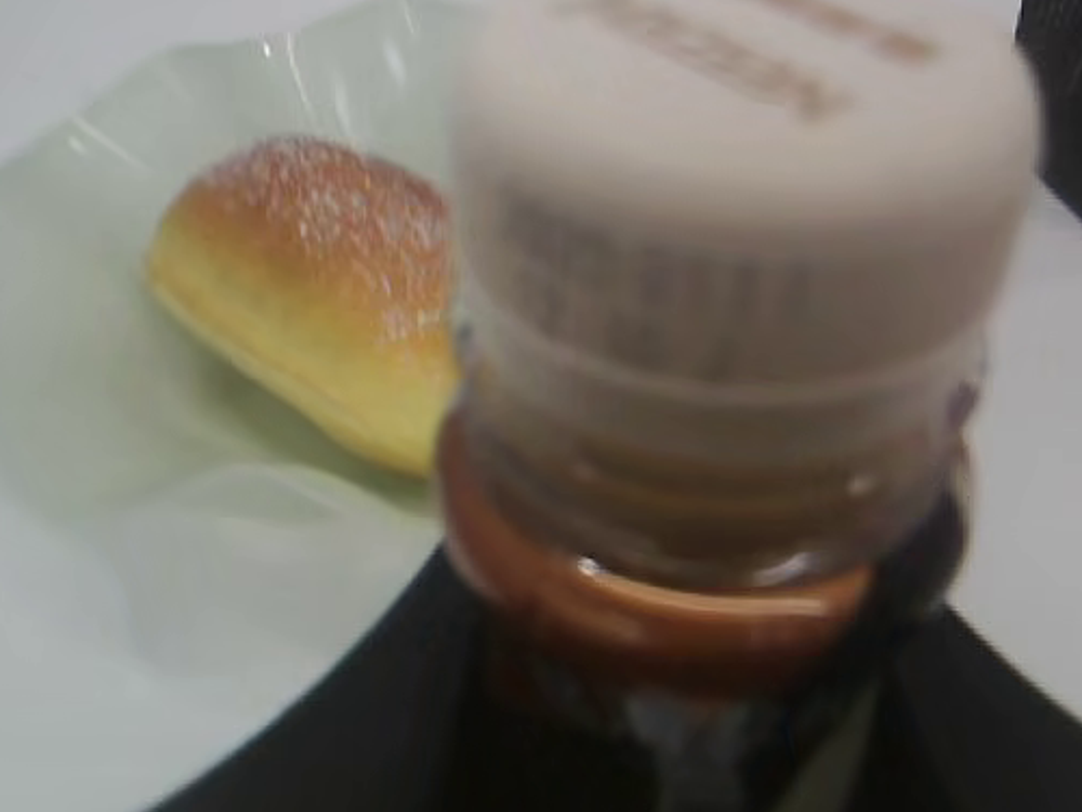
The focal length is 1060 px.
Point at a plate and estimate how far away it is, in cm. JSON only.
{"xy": [174, 533], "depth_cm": 25.1}
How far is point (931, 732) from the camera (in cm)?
7.7
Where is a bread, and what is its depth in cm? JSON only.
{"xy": [297, 256], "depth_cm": 23.3}
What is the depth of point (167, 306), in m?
0.263
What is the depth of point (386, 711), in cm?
7.9
